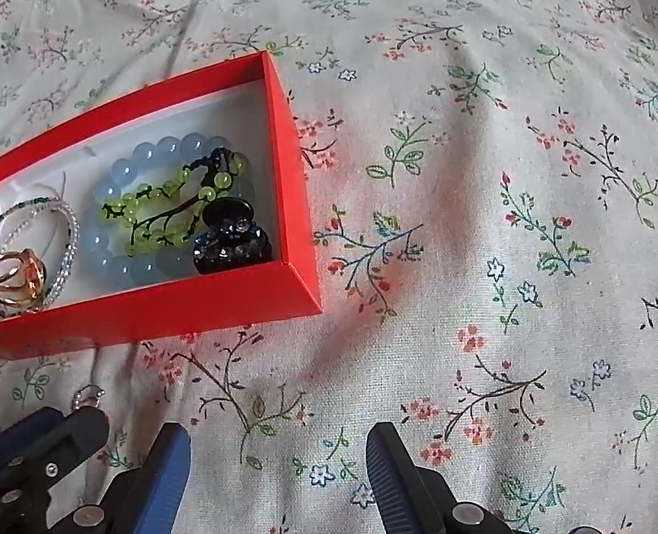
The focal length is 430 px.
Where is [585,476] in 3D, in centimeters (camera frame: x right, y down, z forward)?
(10.7, 7.8, 13.4)

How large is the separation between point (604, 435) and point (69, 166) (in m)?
0.269

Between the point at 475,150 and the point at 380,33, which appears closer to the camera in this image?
the point at 475,150

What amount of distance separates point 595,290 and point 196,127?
18.1 centimetres

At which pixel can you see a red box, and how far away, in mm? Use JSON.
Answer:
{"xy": [128, 322], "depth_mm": 150}

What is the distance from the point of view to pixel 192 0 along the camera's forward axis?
0.970ft

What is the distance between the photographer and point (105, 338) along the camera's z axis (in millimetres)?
167

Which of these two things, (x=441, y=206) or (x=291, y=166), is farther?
(x=441, y=206)

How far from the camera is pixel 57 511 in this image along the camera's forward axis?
151mm

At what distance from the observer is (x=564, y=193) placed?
0.585 ft

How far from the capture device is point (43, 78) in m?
0.294

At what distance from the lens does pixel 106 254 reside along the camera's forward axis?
0.149 meters

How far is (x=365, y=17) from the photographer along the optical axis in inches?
9.63

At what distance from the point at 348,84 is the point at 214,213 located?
125 mm

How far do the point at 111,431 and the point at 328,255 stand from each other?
127 millimetres

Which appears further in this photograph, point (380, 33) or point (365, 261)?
point (380, 33)

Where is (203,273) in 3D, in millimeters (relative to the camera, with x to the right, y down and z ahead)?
(-39, 2, 128)

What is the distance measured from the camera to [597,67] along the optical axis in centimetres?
20.3
